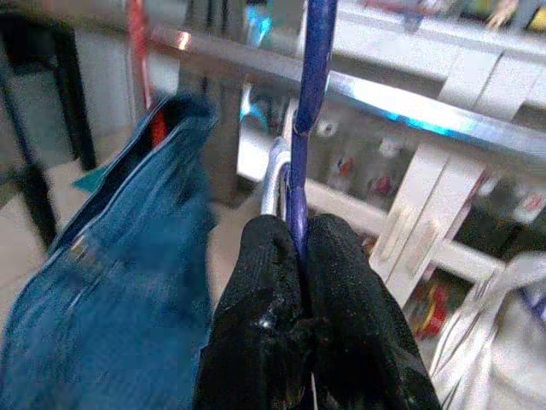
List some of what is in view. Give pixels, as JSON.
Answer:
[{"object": "purple hanger", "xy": [311, 102]}]

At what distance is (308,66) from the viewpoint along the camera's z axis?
0.244 ft

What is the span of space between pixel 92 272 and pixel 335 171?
74.9 cm

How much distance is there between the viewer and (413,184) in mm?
658

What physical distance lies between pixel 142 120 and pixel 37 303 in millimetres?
114

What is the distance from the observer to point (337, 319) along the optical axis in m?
0.062

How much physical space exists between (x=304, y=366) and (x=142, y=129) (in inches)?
7.54

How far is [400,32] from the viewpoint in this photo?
21.98 inches

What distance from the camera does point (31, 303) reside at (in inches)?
6.70

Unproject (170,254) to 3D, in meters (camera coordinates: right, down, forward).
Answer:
(-0.055, 0.029, 0.184)

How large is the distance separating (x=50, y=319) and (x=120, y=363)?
0.134 feet

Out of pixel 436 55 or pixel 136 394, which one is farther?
pixel 436 55

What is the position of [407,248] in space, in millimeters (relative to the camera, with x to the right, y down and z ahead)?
(281, 99, 720)

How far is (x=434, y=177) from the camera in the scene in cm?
63.0

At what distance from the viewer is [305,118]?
0.081m

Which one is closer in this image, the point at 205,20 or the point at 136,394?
the point at 136,394

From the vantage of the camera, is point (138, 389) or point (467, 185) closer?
point (138, 389)

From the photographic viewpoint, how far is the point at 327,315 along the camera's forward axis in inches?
2.50
